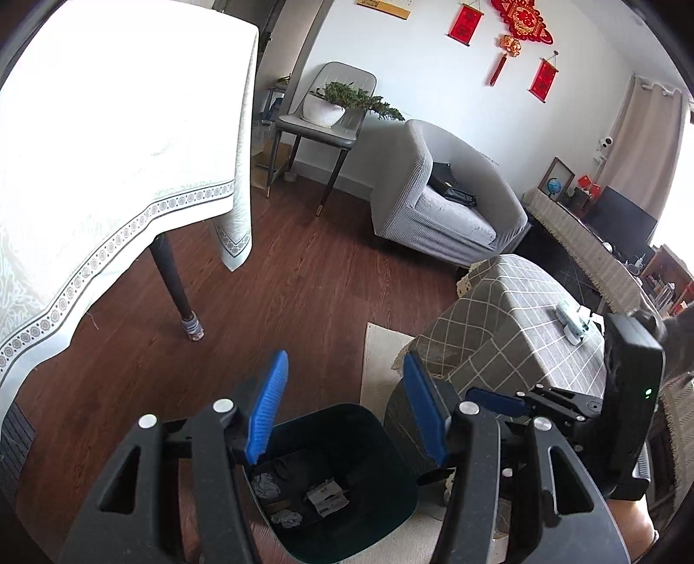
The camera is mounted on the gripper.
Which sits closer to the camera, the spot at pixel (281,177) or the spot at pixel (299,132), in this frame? the spot at pixel (299,132)
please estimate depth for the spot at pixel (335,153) approx. 1.55 metres
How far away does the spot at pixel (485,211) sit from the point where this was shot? approx. 1.25 metres
